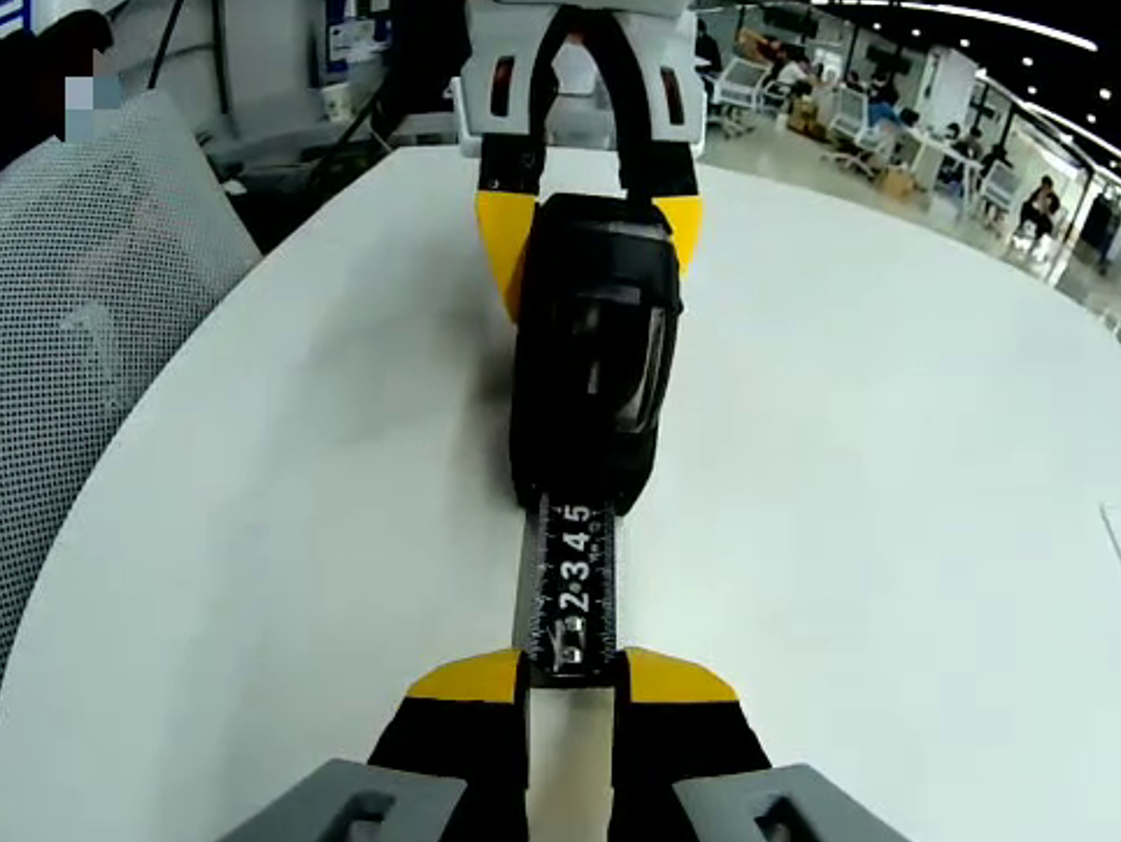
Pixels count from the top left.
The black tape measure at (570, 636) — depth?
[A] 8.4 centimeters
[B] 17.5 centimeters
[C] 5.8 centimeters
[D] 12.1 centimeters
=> D
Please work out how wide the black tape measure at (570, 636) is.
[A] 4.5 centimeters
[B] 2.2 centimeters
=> B
